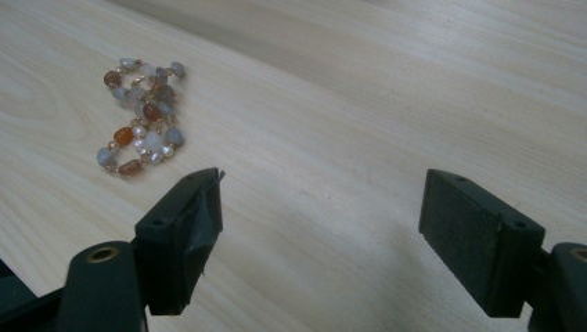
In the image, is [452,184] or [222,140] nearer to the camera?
[452,184]

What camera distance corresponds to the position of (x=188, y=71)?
0.556 feet

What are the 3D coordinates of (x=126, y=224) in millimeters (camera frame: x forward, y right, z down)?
(130, -72, 26)

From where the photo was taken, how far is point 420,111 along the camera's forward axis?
0.142 m

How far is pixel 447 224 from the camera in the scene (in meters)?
0.081

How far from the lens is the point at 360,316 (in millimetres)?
106

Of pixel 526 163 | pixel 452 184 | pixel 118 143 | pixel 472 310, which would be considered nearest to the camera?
pixel 452 184

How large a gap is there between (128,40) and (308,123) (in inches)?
5.20

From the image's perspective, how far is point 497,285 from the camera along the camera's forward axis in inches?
2.54

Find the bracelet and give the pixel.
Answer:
(140, 114)

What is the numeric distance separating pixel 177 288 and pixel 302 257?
0.060 metres

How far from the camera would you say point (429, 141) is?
0.134 m

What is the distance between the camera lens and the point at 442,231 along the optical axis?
83 mm

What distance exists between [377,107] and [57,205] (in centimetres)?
15.7

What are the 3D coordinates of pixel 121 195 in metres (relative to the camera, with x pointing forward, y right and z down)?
(0.137, -0.079, 0.014)

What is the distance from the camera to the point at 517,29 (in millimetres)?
160

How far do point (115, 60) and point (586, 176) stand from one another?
24.3 centimetres

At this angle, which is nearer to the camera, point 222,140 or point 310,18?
point 222,140
